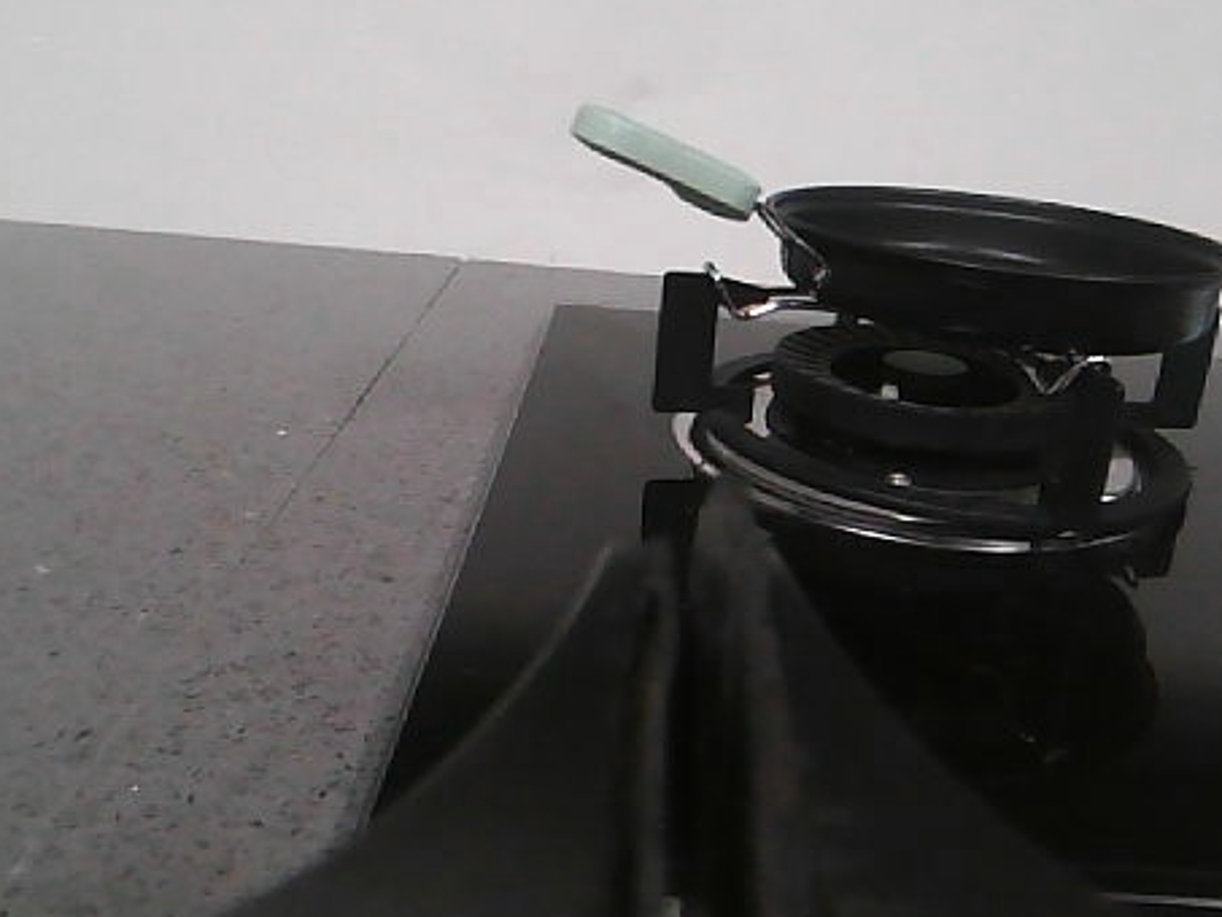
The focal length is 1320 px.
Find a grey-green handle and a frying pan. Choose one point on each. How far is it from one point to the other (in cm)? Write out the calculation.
Grey-green handle: at (697, 179), depth ≈ 40.3 cm
Frying pan: at (1053, 276), depth ≈ 38.4 cm
Gap in the image plane ≈ 10.8 cm
Depth gap = 40.3 - 38.4 = 1.9 cm
Straight-line distance = √(gap in the image plane² + depth gap²) = √(10.8² + 1.9²) = 11.0 cm
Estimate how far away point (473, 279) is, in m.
0.697
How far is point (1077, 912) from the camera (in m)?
0.065
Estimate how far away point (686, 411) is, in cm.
46.2
